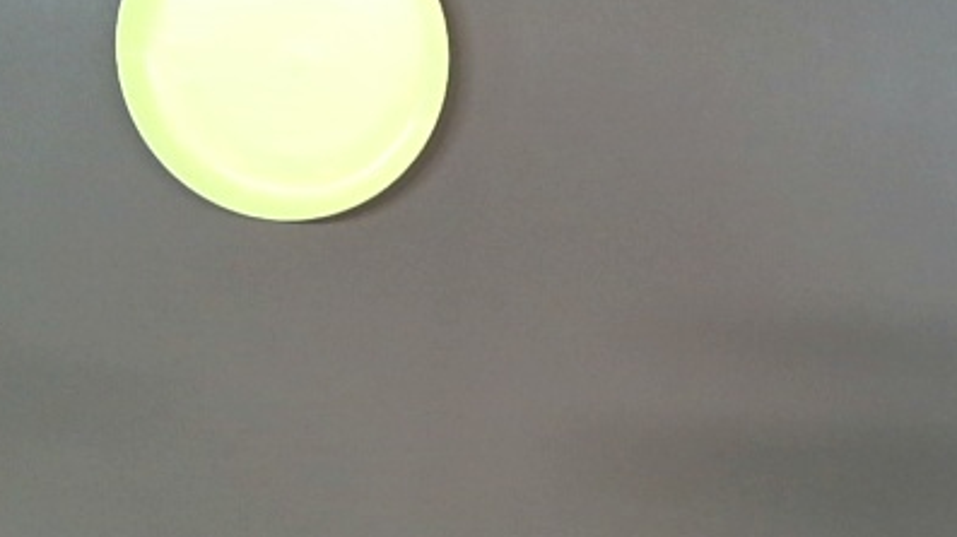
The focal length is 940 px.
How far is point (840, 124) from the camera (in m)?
0.541
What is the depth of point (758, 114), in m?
0.539
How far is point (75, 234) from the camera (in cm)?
54.7
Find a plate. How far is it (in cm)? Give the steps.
Location: (278, 22)
Endpoints: (116, 51), (447, 51)
Apparent span = 447 − 116 = 331 px
Physical span ≈ 18.2 cm
Distance from the camera = focal length × physical span ÷ apparent span = 940 × 18.2 ÷ 331 = 51.7 cm
